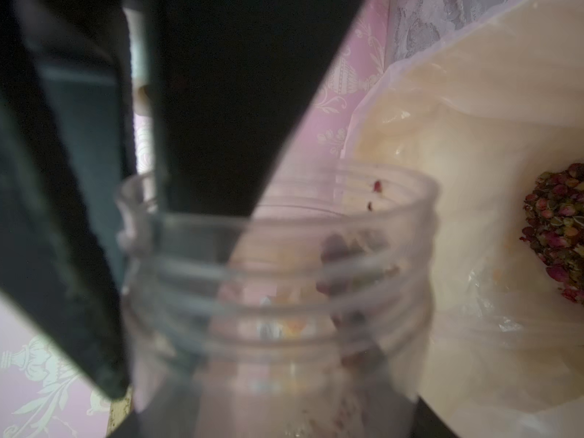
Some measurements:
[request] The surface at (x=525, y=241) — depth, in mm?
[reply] 289 mm or so.
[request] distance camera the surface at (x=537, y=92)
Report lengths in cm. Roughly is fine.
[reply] About 16 cm.
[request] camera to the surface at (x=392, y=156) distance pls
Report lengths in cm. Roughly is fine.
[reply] Estimated at 21 cm.
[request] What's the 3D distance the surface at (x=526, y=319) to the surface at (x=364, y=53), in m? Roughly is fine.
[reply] It's about 0.57 m.
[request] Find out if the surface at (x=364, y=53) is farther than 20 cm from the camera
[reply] yes
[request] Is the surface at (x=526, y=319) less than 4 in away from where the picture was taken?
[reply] no
